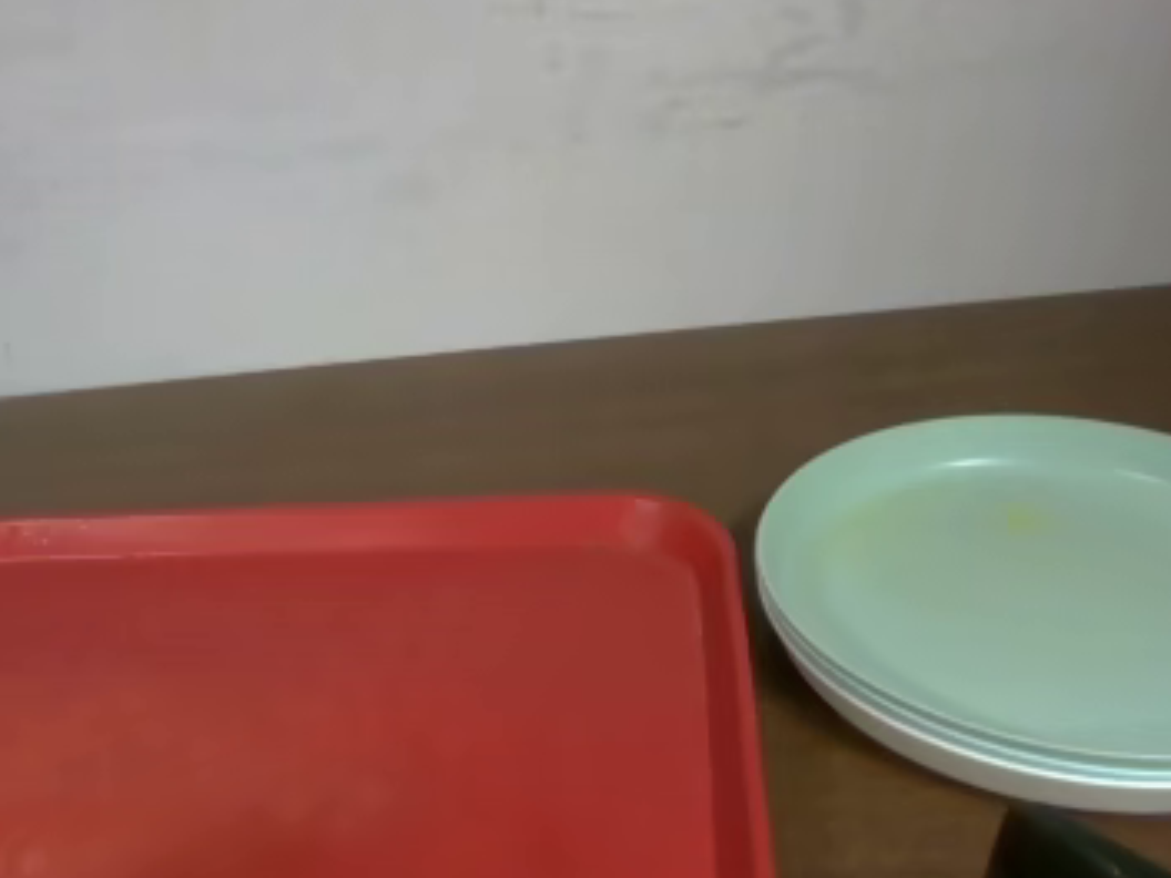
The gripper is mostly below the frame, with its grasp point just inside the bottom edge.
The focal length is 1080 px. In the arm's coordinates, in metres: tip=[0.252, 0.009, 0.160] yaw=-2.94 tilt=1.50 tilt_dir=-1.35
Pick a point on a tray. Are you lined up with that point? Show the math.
Tray: at (331, 746)
Spot straight below the gripper: below the picture
Error right in the picture ≈ -0.071 m
Error up in the picture ≈ 0.200 m
Picture right, in the arm's axes = (cos(yaw), sin(yaw)) = (cos(-2.94), sin(-2.94)) = (-0.980, -0.200)
Picture up, in the arm's axes = (-sin(yaw), cos(yaw)) = (0.200, -0.980)
Move = error right * picture right + error up * picture up = -0.071 * (-0.980, -0.200) + 0.200 * (0.200, -0.980) = (0.110, -0.182) m
Target = tip + move = (0.252, 0.009) + (0.110, -0.182) = (0.362, -0.173) m
Distance to move = sqrt(0.110^2 + (-0.182)^2) = 0.213 m
Lined up (within 0.02 m)? 0.213 >= 0.02, so no
